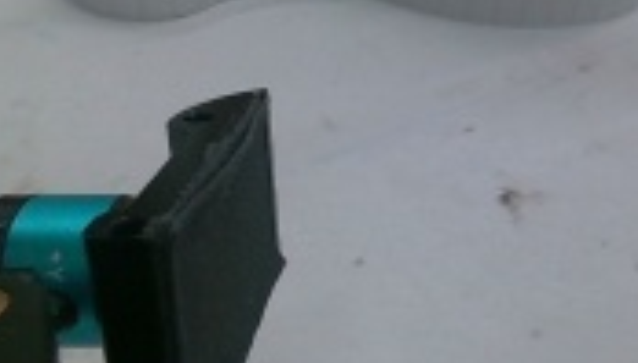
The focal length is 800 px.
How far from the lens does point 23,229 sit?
0.084 meters

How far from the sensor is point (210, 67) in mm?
253

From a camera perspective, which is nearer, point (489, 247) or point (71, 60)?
point (489, 247)

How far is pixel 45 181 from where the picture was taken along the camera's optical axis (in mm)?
213

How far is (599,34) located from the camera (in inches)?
11.10

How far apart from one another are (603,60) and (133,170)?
16.2cm

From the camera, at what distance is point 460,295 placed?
0.191m

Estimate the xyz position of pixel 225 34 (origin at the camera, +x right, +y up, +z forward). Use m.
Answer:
(-0.030, 0.049, 0.267)

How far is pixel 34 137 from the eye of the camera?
225 mm

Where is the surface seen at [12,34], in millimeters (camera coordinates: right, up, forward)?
(-94, 46, 260)

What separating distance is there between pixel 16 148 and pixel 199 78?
0.055 m

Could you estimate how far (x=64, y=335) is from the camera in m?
0.084

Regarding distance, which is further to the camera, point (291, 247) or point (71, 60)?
point (71, 60)

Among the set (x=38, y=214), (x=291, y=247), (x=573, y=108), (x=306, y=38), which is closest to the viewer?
(x=38, y=214)

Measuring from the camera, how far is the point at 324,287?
19.2 cm

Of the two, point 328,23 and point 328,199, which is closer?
point 328,199

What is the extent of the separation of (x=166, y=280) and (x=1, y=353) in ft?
0.050

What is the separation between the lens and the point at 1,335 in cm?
6.8

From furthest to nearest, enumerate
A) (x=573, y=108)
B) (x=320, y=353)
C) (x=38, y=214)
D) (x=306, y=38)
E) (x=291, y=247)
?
1. (x=306, y=38)
2. (x=573, y=108)
3. (x=291, y=247)
4. (x=320, y=353)
5. (x=38, y=214)

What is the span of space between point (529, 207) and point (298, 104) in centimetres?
7.6

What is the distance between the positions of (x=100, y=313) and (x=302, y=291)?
114 millimetres

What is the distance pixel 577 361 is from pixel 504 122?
86 mm

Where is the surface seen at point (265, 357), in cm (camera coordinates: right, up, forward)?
(-1.1, -3.8, 17.7)
